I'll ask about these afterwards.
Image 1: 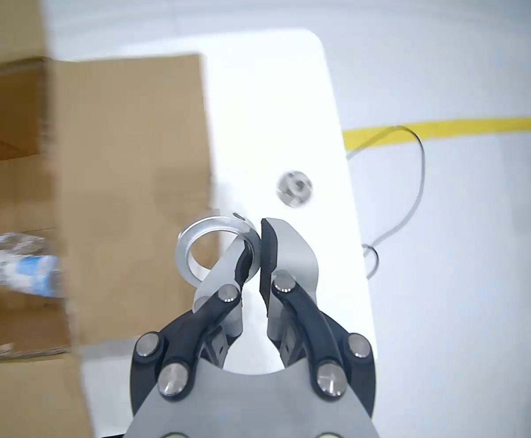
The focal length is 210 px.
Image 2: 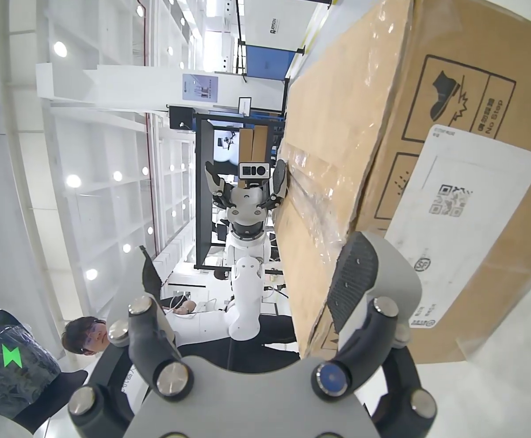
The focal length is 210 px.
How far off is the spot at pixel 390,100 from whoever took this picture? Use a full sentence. The camera is separated from the spot at pixel 390,100 by 3.6 in.
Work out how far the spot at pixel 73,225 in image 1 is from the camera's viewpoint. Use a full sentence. In camera coordinates, the spot at pixel 73,225 in image 1 has a depth of 6.4 in.
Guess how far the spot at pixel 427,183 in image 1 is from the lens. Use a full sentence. Seen from the camera, the spot at pixel 427,183 in image 1 lies at a depth of 41.7 in.
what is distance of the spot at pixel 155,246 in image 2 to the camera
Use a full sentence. The spot at pixel 155,246 in image 2 appears at a camera distance of 212.3 in.
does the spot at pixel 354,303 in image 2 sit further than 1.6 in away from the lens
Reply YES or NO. YES
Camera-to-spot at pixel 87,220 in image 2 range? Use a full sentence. The distance between the camera and the spot at pixel 87,220 in image 2 comes out to 145.8 in.
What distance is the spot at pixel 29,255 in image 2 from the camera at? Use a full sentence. Measured from the camera, the spot at pixel 29,255 in image 2 is 116.3 in away.
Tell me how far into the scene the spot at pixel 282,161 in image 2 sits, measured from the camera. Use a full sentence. The distance between the lens and the spot at pixel 282,161 in image 2 is 13.2 in.
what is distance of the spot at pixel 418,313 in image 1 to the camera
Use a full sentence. Seen from the camera, the spot at pixel 418,313 in image 1 lies at a depth of 38.3 in.
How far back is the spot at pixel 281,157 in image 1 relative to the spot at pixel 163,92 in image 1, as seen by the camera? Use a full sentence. From the camera, the spot at pixel 281,157 in image 1 is more distant than the spot at pixel 163,92 in image 1 by 6.7 in.
